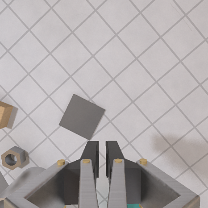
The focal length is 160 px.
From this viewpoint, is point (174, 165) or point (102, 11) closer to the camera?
point (102, 11)

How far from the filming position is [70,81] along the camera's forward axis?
27.5 centimetres

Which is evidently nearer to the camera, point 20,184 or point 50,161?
point 20,184

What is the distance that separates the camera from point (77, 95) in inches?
10.90

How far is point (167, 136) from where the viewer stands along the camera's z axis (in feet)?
0.914

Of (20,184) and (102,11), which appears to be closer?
(20,184)

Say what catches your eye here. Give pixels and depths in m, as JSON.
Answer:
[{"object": "nut", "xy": [9, 160], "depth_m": 0.284}, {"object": "tile", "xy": [81, 117], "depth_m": 0.277}]

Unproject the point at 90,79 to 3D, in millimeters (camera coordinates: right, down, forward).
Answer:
(-23, -41, 274)

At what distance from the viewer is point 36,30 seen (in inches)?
10.58

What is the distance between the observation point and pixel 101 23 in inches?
10.41

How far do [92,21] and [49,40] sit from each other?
77mm

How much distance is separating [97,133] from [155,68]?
0.482ft

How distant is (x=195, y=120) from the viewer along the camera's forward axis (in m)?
0.274

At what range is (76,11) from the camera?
10.39 inches

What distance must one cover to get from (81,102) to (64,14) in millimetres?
145

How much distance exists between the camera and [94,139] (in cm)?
28.3

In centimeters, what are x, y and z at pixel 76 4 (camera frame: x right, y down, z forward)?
(-4.5, -15.9, 26.3)

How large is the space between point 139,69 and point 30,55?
18.4 centimetres
